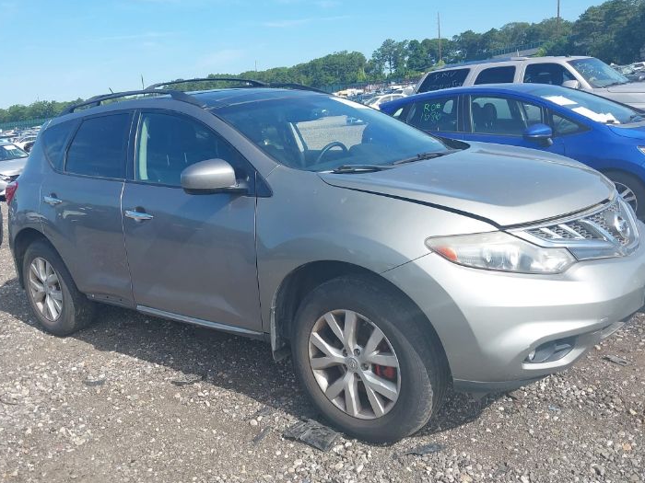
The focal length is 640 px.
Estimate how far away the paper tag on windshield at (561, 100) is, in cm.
689.1
